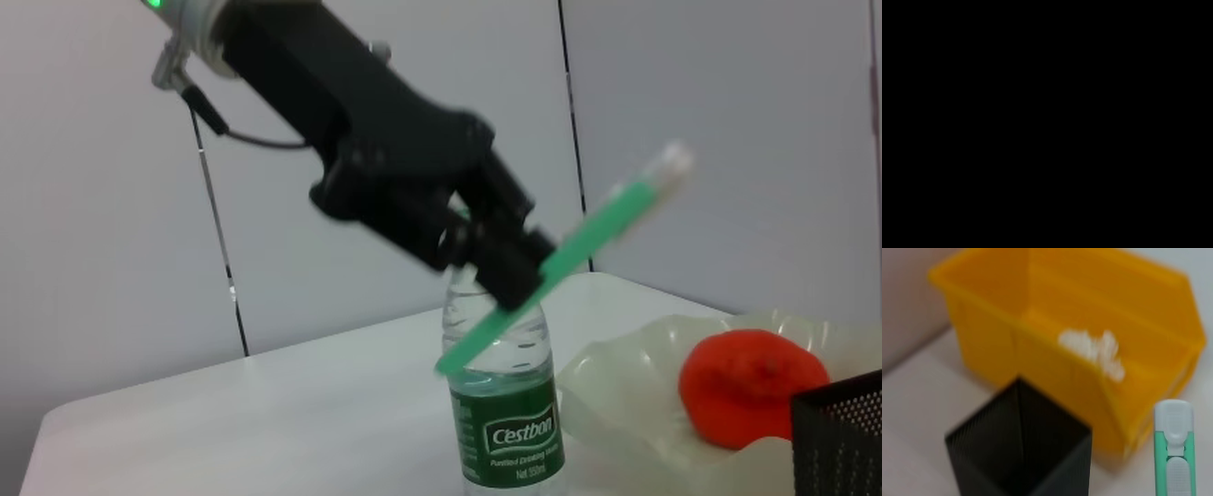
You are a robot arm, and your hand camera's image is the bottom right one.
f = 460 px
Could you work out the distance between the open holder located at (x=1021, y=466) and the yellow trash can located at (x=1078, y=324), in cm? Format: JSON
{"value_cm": 17.0}
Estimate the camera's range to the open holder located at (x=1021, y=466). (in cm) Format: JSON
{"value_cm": 40.4}
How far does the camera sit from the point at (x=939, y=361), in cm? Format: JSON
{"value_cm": 49.3}
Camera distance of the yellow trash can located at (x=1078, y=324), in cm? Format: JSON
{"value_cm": 49.4}
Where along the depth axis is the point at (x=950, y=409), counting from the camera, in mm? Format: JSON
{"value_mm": 452}
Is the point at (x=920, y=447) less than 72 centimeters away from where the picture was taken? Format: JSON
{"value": true}
